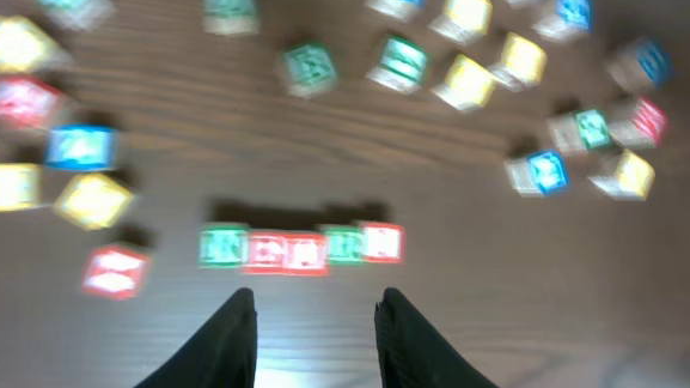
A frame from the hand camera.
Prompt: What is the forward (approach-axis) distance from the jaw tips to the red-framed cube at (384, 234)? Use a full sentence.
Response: The approach depth from the fingertips to the red-framed cube at (384, 234) is about 18.4 centimetres.

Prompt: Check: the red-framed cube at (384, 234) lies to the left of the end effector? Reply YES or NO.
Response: NO

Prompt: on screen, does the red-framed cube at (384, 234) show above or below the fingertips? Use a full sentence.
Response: In the photo, the red-framed cube at (384, 234) is above the fingertips.

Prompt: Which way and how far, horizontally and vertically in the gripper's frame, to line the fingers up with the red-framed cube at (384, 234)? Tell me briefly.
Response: Shift 5.6 centimetres right and 10.6 centimetres down.

